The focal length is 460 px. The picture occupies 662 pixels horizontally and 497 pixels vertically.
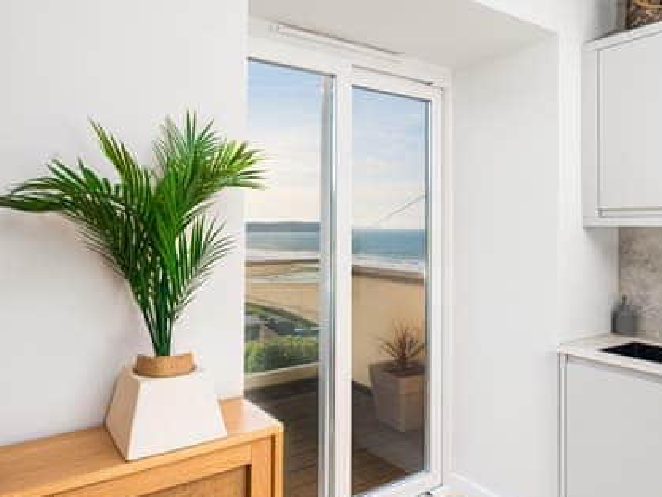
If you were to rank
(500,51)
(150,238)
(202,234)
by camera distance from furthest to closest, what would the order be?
(500,51)
(202,234)
(150,238)

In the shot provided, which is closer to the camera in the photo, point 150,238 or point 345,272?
point 150,238

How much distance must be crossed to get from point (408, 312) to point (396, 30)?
52.7 inches

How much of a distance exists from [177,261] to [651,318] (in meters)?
2.25

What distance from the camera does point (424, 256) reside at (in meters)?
2.50

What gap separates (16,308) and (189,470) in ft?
1.72

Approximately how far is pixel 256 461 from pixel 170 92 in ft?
3.10

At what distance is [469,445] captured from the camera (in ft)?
8.08

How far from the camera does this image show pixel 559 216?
210cm

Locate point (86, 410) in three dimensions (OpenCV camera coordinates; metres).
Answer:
(-0.59, 0.39, 1.06)

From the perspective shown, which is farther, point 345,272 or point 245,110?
point 345,272

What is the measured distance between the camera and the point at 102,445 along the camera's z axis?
0.97m

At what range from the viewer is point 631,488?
71.8 inches

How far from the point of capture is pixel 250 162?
3.57 feet

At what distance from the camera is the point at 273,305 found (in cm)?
194

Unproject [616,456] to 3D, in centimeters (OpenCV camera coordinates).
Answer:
(110, 81, 186)

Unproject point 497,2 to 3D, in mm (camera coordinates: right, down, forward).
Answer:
(650, -970, 1884)

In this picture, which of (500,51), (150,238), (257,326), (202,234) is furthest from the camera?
(500,51)

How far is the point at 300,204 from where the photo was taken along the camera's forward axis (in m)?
2.02

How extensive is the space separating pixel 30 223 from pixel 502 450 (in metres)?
2.25

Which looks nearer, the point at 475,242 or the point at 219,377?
the point at 219,377

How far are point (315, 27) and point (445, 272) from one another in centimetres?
139

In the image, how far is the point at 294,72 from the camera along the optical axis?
1.99 m
